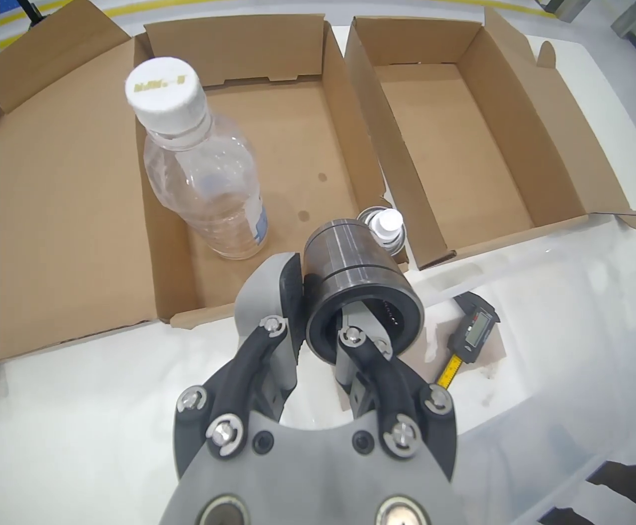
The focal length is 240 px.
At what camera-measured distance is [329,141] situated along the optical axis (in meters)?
0.314

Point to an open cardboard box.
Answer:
(308, 149)

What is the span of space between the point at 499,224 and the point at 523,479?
0.323 metres

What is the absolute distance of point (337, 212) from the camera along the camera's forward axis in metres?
0.292

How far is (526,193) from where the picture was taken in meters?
0.337

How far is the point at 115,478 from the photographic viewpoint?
0.192 meters

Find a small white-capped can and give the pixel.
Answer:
(385, 226)

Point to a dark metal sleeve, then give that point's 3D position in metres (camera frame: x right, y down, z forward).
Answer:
(358, 269), at (0.018, 0.003, 0.110)

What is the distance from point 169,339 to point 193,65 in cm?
31.8

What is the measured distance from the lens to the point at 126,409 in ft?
0.688

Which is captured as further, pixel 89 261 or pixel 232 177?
pixel 89 261

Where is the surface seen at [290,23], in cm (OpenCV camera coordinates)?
(-3.2, -27.6, 27.0)

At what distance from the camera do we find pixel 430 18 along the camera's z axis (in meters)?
0.313

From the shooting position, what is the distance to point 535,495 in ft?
0.807

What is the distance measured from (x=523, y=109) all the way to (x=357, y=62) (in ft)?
0.769

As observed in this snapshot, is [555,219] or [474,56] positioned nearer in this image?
[555,219]

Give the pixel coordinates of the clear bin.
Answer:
[547, 349]

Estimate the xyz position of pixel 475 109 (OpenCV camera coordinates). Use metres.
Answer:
(0.246, -0.239, 0.370)

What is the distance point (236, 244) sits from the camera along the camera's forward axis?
212mm

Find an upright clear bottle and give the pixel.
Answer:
[208,184]

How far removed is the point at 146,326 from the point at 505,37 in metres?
0.648

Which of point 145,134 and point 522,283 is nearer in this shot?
point 145,134
